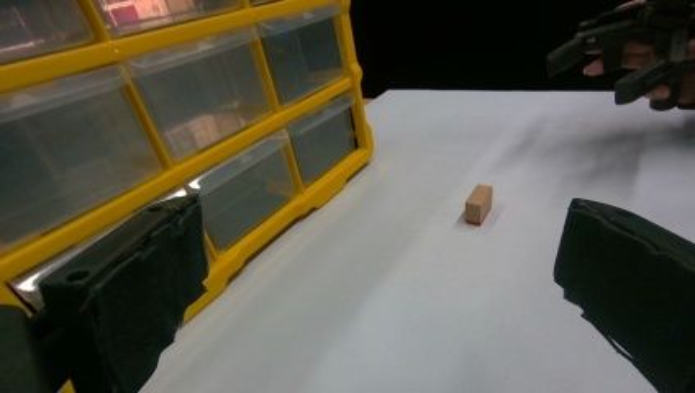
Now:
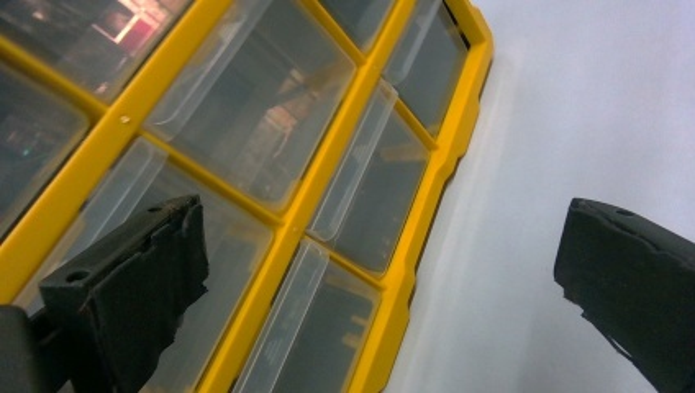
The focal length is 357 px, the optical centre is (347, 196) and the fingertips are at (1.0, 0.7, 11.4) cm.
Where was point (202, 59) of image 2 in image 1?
[180, 50]
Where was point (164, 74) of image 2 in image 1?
[153, 43]
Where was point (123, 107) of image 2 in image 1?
[119, 45]
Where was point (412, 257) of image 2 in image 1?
[247, 251]
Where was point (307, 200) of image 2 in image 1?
[195, 165]
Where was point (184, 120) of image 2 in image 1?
[149, 72]
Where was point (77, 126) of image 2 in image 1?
[85, 36]
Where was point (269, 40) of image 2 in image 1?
[226, 65]
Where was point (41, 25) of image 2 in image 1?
out of view
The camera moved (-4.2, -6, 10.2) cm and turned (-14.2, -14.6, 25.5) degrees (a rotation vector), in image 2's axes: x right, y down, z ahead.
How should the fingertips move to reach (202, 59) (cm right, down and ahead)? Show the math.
Same point in image 1: (180, 50)
Lens distortion: small
With the camera's turn undone = (180, 50) rotated by (14.2, 14.6, -25.5) degrees = (203, 31)
Disparity in y = 31 - 59 = -28 px
Pixels from centre = 31 - 196 = -165 px
Depth = (focal length * move down - pixels from centre * move ahead) / disparity = (357 * (-6) - (-165) * 10.2) / (-28) = (-2142 - (-1683)) / (-28) = -459 / (-28) = 16.4 cm
Right of the camera = (x - centre x) * depth / focal length = (202 - 347) * 16.4 / 357 = -6.7 cm
Down from the camera = (y - centre y) * depth / focal length = (59 - 196) * 16.4 / 357 = -6.3 cm
From the fingertips = (right, down, depth) - fingertips = (-6.7, -6.3, 16.4) - (1.0, 0.7, 11.4) = (-7.7, -7.0, 5.0) cm
Would closing now pinch that exact spot? no
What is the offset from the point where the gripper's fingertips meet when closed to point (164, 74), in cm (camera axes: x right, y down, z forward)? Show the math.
Same point in image 1: (153, 43)
Lens distortion: small
With the camera's turn undone = (153, 43) rotated by (14.2, 14.6, -25.5) degrees = (179, 38)
Disparity in y = 38 - 74 = -36 px
Pixels from centre = 38 - 196 = -158 px
Depth = (focal length * move down - pixels from centre * move ahead) / disparity = (357 * (-6) - (-158) * 10.2) / (-36) = (-2142 - (-1611.6)) / (-36) = -530.4 / (-36) = 14.7 cm
Right of the camera = (x - centre x) * depth / focal length = (164 - 347) * 14.7 / 357 = -7.5 cm
Down from the camera = (y - centre y) * depth / focal length = (74 - 196) * 14.7 / 357 = -5.0 cm
From the fingertips = (right, down, depth) - fingertips = (-7.5, -5.0, 14.7) - (1.0, 0.7, 11.4) = (-8.5, -5.7, 3.3) cm
Would closing now pinch that exact spot? no
